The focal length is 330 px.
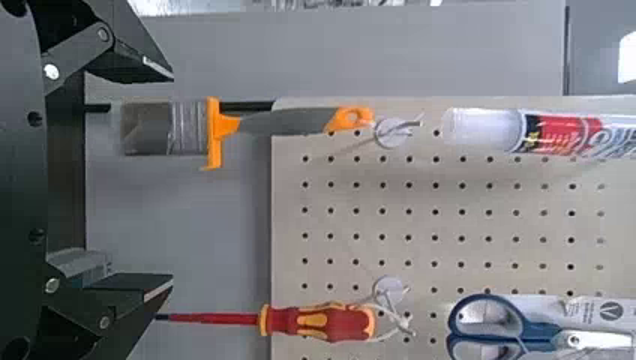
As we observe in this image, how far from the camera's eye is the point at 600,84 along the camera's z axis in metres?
0.372

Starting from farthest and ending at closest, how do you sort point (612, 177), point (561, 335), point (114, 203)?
point (114, 203), point (612, 177), point (561, 335)

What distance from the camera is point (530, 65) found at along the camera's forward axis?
36.8 centimetres

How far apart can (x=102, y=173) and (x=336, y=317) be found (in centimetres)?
35.4

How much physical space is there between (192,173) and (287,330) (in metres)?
0.233

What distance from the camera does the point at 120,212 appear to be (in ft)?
1.376

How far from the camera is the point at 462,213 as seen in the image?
361mm

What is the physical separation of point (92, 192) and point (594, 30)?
0.646 meters

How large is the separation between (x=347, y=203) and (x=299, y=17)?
0.230 meters

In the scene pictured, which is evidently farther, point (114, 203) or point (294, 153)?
point (114, 203)

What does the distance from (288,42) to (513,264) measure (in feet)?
1.193

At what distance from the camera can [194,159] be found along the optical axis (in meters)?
0.408

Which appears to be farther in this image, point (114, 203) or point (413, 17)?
point (114, 203)

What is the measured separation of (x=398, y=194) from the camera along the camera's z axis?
0.364 m

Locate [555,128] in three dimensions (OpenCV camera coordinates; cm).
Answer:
(18.7, -4.4, 25.6)

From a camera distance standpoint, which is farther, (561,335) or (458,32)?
(458,32)

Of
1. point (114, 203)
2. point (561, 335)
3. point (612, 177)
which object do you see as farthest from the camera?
point (114, 203)

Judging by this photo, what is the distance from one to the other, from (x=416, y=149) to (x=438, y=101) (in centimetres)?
5.8

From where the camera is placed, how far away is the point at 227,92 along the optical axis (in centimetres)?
39.8

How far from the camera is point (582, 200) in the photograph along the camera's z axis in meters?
0.348

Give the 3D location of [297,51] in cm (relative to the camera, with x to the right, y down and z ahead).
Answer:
(-2.7, -15.9, 39.0)

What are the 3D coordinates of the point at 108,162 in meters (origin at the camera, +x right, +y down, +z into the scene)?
(-0.274, -0.027, 0.419)

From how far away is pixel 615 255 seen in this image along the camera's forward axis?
0.347m
